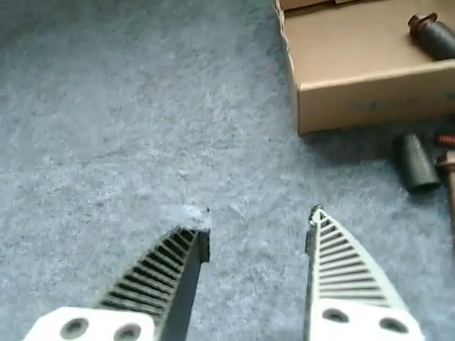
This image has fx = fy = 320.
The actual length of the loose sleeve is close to four centimetres.
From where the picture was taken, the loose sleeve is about nineteen centimetres away.
